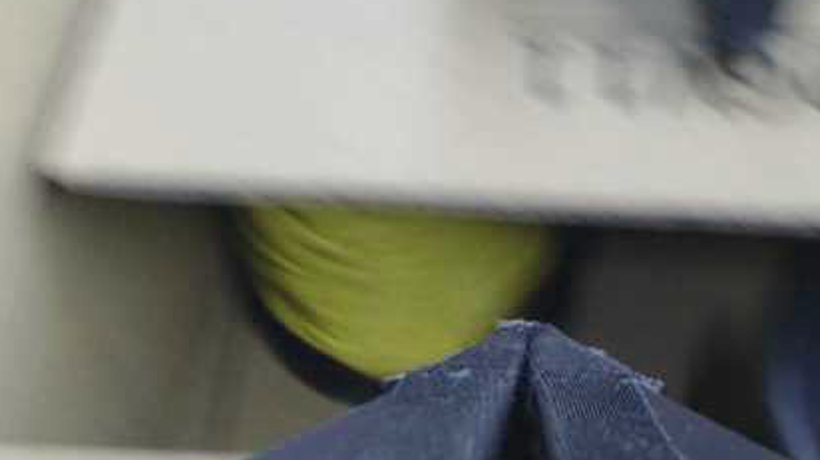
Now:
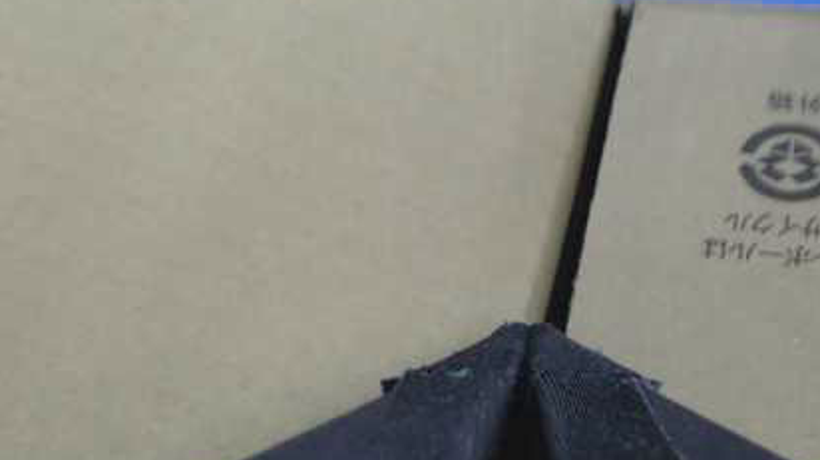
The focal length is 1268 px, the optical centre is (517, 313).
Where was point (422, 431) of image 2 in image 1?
on the gripper
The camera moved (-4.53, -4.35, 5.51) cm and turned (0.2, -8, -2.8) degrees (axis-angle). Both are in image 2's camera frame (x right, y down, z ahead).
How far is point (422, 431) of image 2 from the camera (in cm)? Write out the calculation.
In image 1: it moves with the camera, so can't triangulate
Depth by eye ≈ 10.3 cm
